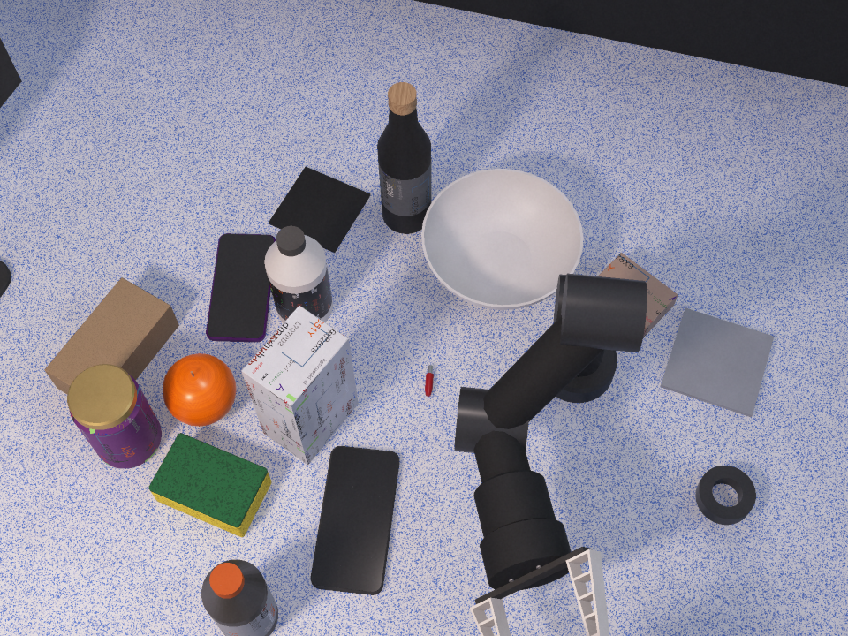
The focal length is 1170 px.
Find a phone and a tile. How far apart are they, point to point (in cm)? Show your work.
Phone: pixel (355, 520), depth ≈ 123.4 cm
Tile: pixel (321, 208), depth ≈ 141.9 cm
Difference in the image plane ≈ 35.2 cm
Depth difference = 141.9 − 123.4 = 18.5 cm
Straight-line distance = √(difference in the image plane² + depth difference²) = √(35.2² + 18.5²) = 39.8 cm
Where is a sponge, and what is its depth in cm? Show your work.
Location: (210, 484)
Edges: (161, 463), (259, 505)
Span in the image = √((259 − 161)² + (505 − 463)²) = 107 px
True span ≈ 11.2 cm
Distance from the camera = focal length × true span / span in the image = 1170 × 11.2 / 107 = 122.5 cm
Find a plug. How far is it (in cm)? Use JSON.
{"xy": [429, 381], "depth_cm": 130.6}
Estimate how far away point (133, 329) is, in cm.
129.1
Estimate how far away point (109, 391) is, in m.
1.18
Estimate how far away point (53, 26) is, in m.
1.56
